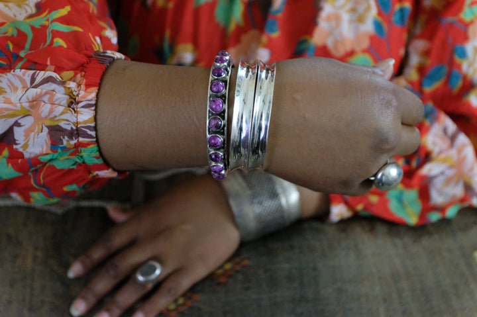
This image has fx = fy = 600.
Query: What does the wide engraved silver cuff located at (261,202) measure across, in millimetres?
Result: 45 mm.
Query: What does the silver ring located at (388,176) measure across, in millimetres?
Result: 17 mm.
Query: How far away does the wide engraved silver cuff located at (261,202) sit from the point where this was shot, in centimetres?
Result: 38.6 cm.
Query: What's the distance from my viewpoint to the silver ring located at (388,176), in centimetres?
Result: 31.4 cm.
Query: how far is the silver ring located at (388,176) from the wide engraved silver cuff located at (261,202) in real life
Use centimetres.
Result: 9.8 cm.
